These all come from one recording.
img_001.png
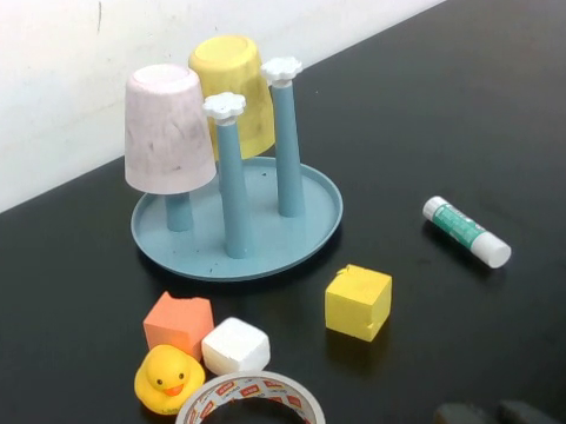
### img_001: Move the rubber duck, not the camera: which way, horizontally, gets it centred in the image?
right

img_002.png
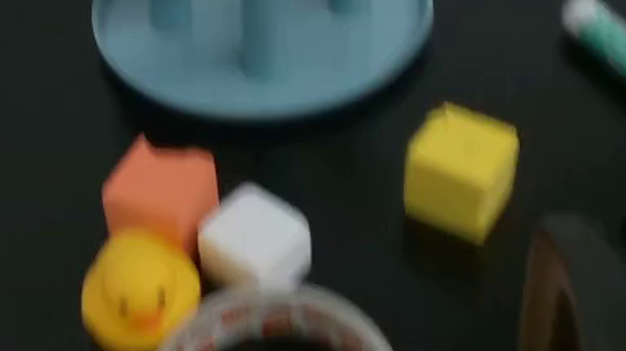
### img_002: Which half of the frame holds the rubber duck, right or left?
left

